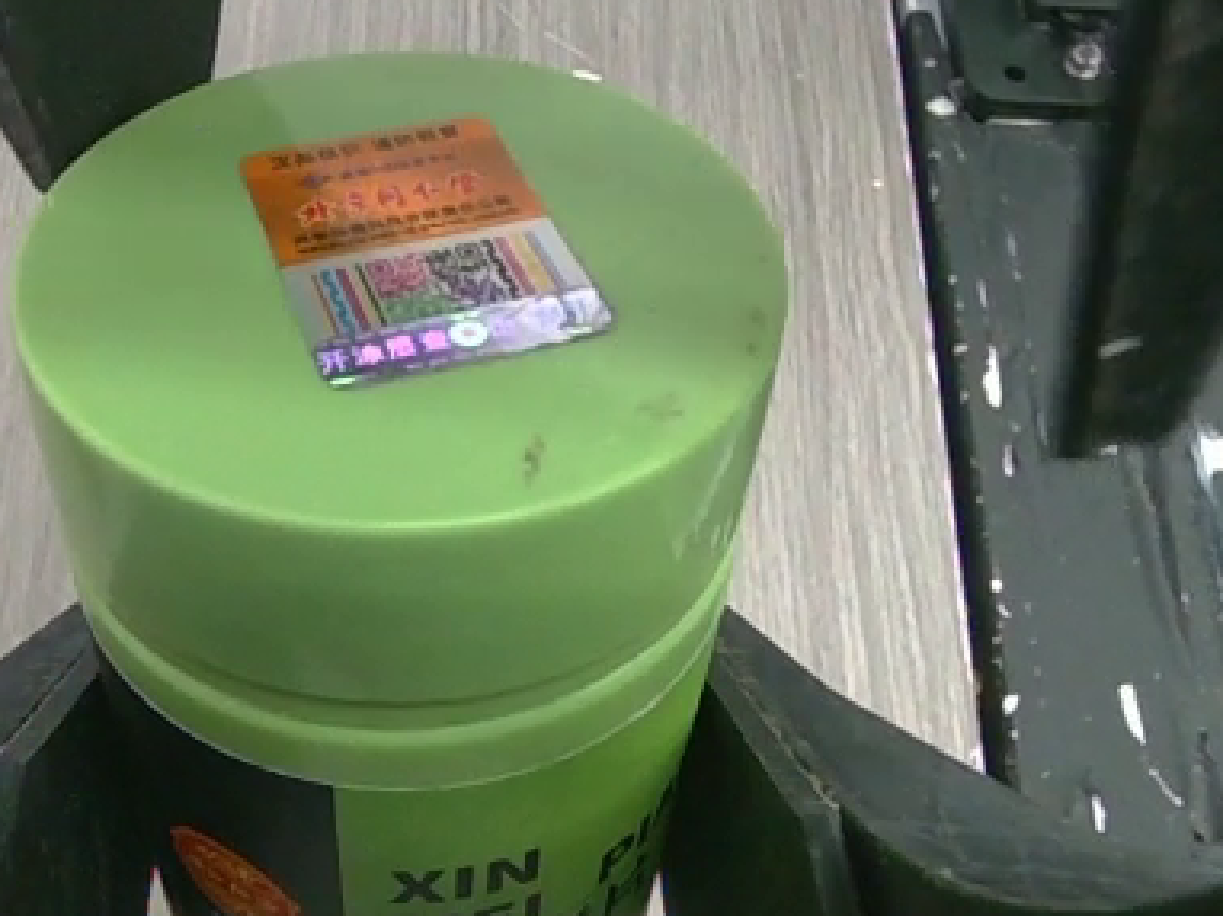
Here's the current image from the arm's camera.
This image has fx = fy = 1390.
Prompt: What width must the gripper clear to close on the green cap (inches)?
Response: 1.7 inches

Prompt: Please report the distance between the lens and the green cap. Answer in inches.
Response: 2.9 inches

